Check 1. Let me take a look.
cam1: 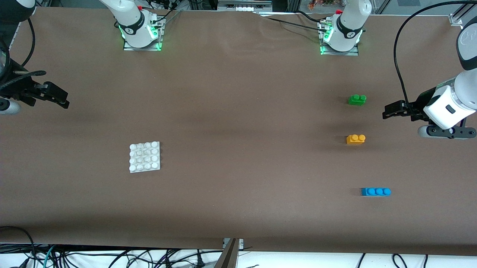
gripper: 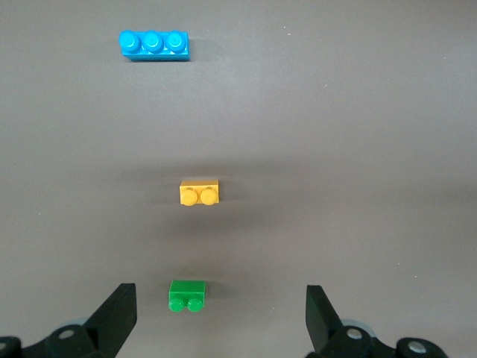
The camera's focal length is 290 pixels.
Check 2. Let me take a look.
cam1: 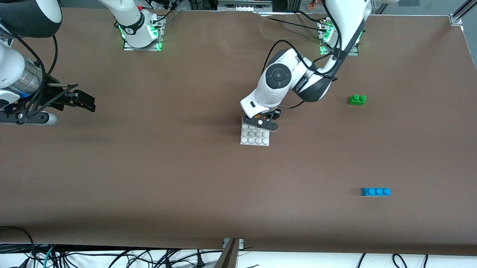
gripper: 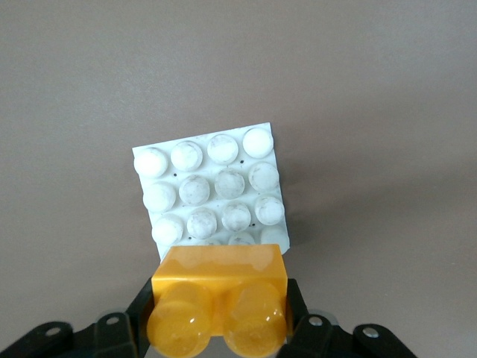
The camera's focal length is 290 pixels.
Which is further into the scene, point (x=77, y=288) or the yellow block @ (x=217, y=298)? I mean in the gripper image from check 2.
Point (x=77, y=288), it's more distant.
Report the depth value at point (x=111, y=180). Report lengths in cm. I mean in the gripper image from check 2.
Maybe 27.0 centimetres.
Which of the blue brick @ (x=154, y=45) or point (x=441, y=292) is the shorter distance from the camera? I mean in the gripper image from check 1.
The blue brick @ (x=154, y=45), it seems.
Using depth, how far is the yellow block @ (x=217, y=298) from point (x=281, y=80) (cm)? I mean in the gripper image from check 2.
Just about 20.7 centimetres.
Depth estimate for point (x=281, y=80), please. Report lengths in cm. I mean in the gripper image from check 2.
The depth is 26.9 centimetres.
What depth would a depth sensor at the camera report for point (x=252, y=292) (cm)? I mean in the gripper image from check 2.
Close to 12.4 centimetres.
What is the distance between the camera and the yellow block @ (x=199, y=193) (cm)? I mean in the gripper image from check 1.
Looks like 46.8 centimetres.
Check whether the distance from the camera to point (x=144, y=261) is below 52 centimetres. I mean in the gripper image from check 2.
Yep.
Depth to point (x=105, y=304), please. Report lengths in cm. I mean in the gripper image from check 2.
29.0 centimetres from the camera.
